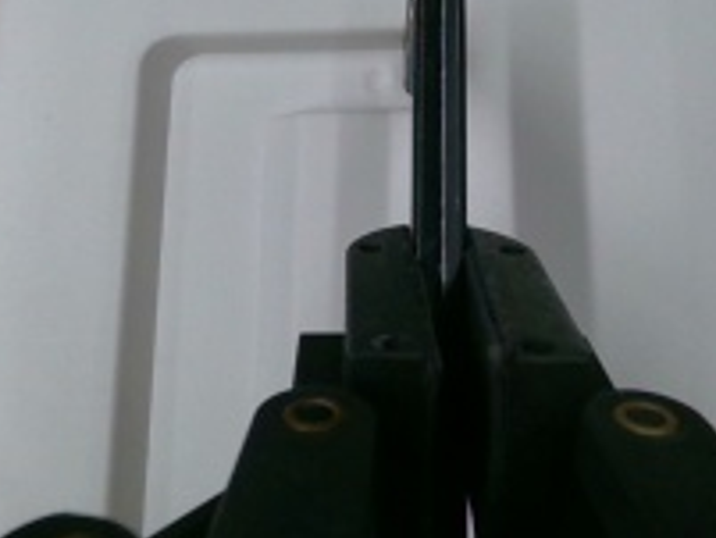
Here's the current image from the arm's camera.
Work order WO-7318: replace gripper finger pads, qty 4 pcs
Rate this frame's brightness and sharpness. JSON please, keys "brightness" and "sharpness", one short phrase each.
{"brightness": "dim", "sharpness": "slightly soft"}
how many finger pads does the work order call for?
4 pcs
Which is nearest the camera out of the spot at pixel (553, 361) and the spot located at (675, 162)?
the spot at pixel (553, 361)
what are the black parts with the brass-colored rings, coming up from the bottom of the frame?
They look like the jaws and linkage of the gripper the camera is mounted with.
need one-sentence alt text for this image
A black gripper with its fingers together in front of a pale surface with a recessed, rounded-corner panel.
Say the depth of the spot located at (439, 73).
4.1 inches
